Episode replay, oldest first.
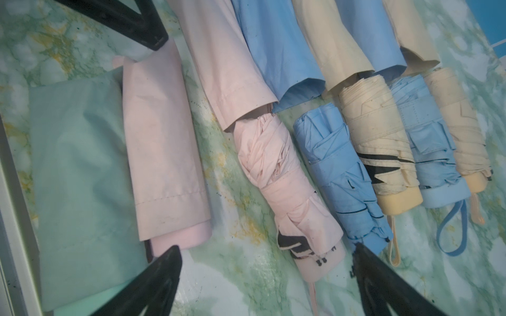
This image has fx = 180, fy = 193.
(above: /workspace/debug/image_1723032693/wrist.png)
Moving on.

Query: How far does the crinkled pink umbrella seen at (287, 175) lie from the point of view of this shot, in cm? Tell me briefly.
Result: Roughly 16.8 cm.
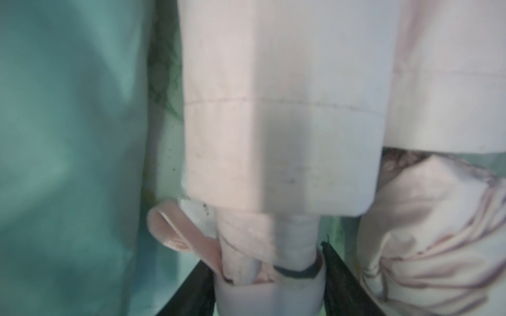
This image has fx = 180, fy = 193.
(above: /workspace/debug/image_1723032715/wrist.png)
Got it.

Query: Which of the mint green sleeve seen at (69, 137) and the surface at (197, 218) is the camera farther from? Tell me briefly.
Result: The farther one is the surface at (197, 218).
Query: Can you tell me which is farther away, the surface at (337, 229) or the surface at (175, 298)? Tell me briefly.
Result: The farther one is the surface at (337, 229).
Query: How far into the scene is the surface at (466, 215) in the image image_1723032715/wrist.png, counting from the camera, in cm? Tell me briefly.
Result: Depth: 6.7 cm.
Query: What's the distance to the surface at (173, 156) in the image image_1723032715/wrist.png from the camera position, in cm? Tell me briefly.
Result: Around 8.3 cm.
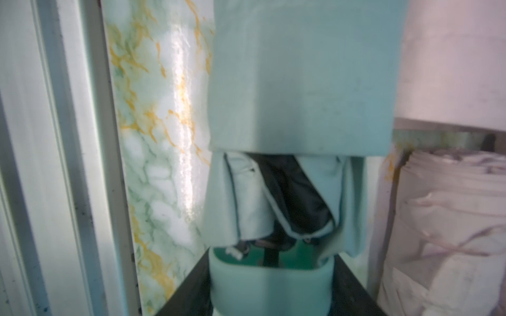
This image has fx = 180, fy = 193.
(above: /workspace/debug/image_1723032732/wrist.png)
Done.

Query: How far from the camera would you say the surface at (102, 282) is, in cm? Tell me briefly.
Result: About 9.9 cm.
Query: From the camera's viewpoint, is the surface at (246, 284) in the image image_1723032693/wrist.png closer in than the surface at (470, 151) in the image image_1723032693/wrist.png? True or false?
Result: True.
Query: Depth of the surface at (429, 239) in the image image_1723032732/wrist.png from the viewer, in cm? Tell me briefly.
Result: Approximately 8.4 cm.
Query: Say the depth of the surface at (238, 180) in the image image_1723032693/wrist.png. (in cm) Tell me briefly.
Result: 20.2 cm from the camera.
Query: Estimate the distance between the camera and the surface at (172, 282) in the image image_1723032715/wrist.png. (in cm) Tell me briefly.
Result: Roughly 9.4 cm.
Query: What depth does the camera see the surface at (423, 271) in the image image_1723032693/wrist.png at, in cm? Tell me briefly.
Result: Its depth is about 23.8 cm.
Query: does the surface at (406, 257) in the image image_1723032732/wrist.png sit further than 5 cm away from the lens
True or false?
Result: True.
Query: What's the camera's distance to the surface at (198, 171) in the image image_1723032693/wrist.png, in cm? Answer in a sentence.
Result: The surface at (198, 171) in the image image_1723032693/wrist.png sits about 16.6 cm away.
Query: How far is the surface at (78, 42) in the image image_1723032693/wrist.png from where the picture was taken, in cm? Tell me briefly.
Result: The depth is 18.8 cm.
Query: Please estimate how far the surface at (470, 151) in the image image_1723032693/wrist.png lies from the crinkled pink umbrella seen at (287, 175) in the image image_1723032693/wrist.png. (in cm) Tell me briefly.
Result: Estimated: 26.5 cm.
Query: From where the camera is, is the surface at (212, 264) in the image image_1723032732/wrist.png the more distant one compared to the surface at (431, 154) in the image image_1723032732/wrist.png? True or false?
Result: False.
